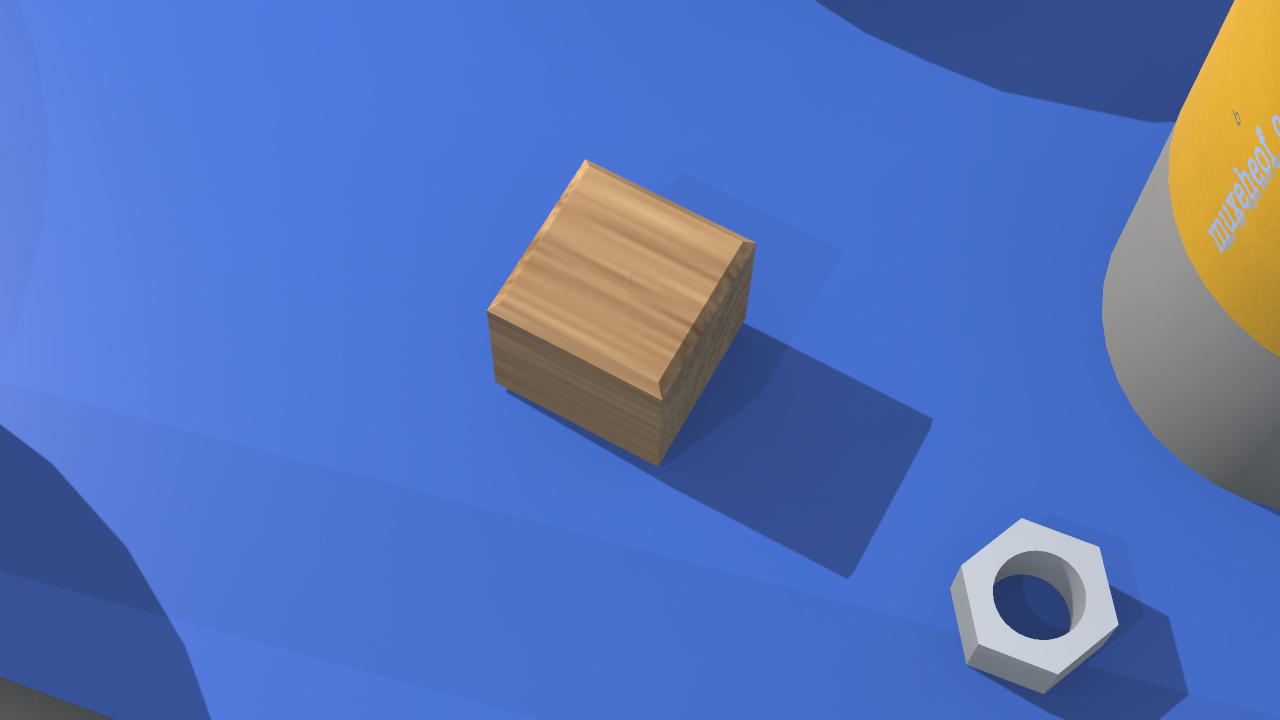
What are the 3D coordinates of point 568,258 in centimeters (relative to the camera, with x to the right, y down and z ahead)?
(-1.0, -1.4, 27.8)

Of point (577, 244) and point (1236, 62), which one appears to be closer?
point (1236, 62)

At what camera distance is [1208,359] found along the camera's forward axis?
272mm

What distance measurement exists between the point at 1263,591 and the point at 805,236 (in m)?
0.08

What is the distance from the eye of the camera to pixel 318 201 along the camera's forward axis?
311 millimetres

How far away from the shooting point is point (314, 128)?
0.32 meters

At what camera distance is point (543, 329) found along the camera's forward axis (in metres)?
0.27

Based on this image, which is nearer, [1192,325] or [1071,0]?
[1192,325]

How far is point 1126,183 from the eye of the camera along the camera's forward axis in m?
0.32

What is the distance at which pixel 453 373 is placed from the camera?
0.30 meters

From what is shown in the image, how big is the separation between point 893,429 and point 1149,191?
0.05m

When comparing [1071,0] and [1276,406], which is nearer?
[1276,406]

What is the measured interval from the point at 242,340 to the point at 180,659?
0.05 m

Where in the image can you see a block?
(620,311)

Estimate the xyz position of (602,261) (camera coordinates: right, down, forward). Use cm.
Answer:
(-0.5, -1.3, 27.8)

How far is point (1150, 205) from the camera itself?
280mm

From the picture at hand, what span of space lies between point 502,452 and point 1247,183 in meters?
0.11

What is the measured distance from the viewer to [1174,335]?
0.909 feet
